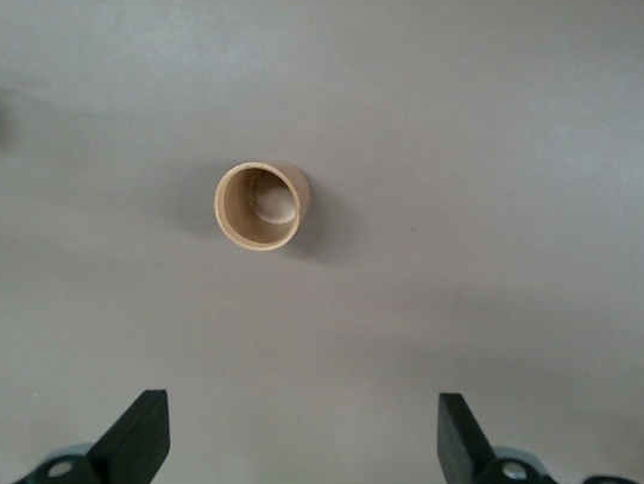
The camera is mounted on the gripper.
What is the distance between the camera and point <359, 195>?
[a] 112.0 cm
[b] 26.3 cm
[c] 54.3 cm
=> [c] 54.3 cm
Out of point <503, 418> and point <625, 100>, which is closer in?
[a] point <625, 100>
[b] point <503, 418>
=> [a] point <625, 100>
What is the depth value of point <138, 238>?
[a] 38.8 cm
[b] 121.0 cm
[c] 82.8 cm
[d] 56.7 cm
=> [d] 56.7 cm
Length of the straight line joining point <359, 195> and point <625, 100>?
[a] 32.1 cm
[b] 18.7 cm
=> [a] 32.1 cm
